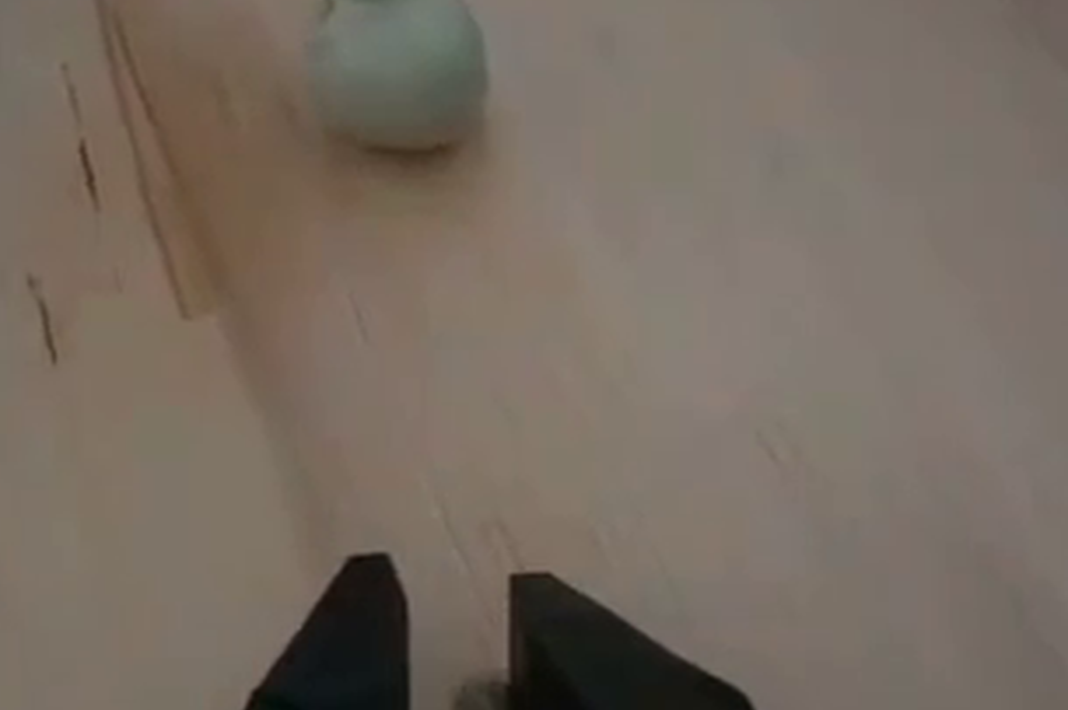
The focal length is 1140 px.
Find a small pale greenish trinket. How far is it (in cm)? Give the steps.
Location: (393, 50)
Endpoints: (313, 38), (481, 38)
Size in pixels = 481 − 313 = 168 px
Real size ≈ 2.0 cm
Distance from the camera = focal length × real size ÷ size in pixels = 1140 × 2.0 ÷ 168 = 13.6 cm
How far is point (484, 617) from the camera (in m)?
0.119
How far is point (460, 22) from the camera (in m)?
0.135
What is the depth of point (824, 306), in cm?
13.5
